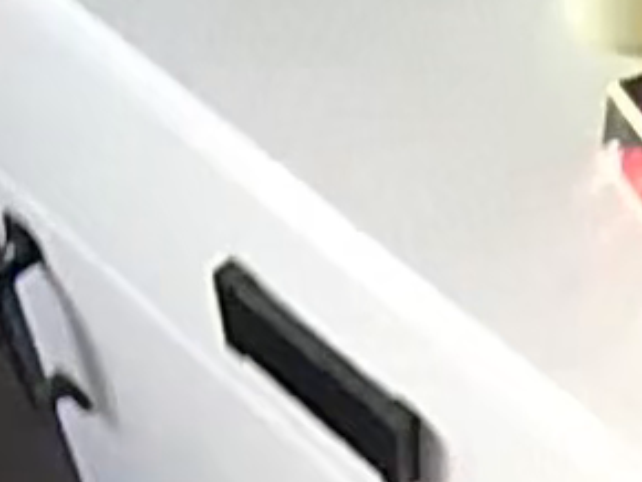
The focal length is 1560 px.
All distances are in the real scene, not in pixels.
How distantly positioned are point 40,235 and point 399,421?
0.658 ft

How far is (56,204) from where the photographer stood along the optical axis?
1.763 ft

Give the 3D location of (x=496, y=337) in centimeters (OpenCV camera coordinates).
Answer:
(3.7, 2.0, 32.9)

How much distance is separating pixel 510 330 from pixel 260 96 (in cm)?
8.8

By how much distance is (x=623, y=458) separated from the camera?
0.32 meters

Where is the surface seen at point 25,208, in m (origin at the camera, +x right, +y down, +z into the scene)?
(-0.104, -0.012, 0.563)

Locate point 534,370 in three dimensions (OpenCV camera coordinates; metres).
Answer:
(0.045, 0.027, 0.325)

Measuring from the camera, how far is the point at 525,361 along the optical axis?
0.33 meters

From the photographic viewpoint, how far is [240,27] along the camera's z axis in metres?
0.38

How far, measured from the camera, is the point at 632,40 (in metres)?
0.36

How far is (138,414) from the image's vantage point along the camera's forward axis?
62.1cm

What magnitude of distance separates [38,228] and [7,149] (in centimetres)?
3.6

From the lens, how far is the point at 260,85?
376mm

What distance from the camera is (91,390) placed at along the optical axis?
0.64 meters

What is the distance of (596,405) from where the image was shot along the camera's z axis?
1.041 feet
